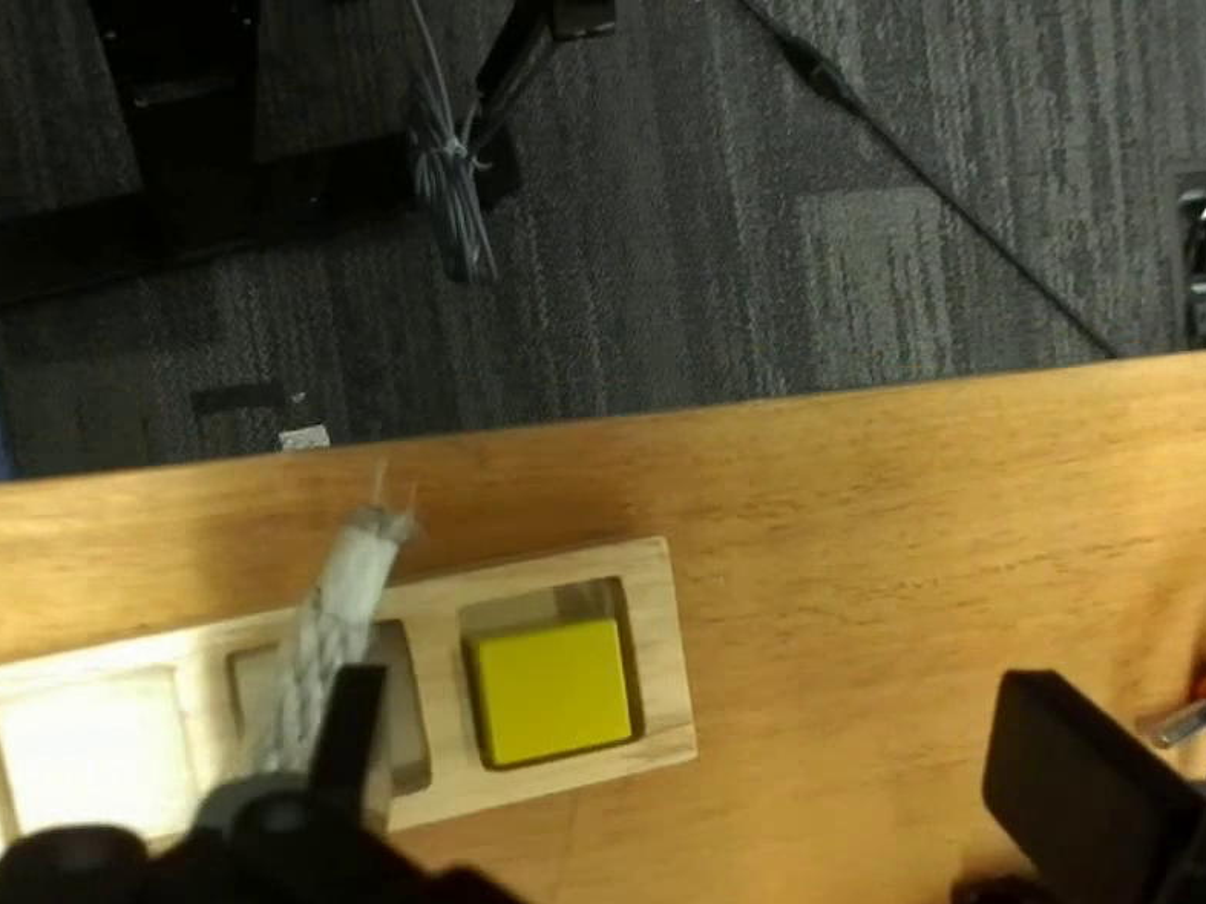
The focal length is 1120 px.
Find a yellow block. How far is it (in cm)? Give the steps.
Location: (550, 687)
Endpoints: (477, 706), (625, 679)
Size in pixels = √((625 - 477)² + (706 - 679)²) = 150 px
Real size ≈ 3.4 cm
Distance = focal length · real size / size in pixels = 1120 · 3.4 / 150 = 25.4 cm
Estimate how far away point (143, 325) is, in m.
1.093
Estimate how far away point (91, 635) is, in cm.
24.5
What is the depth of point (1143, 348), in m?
1.325
